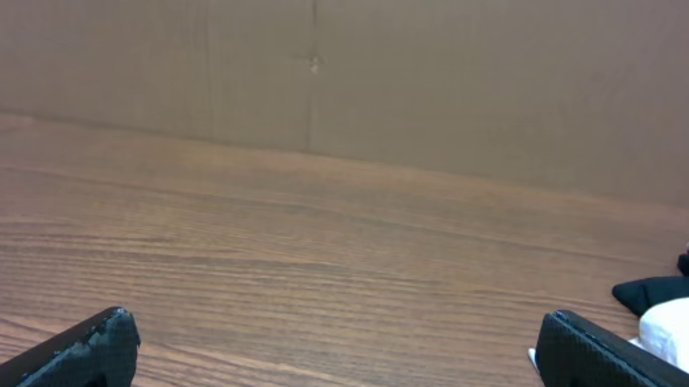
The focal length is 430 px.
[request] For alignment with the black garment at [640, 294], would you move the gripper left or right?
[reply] Right.
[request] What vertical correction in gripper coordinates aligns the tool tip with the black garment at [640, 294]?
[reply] Down: 18.5 cm.
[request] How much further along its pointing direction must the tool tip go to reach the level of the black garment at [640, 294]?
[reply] 23.3 cm.
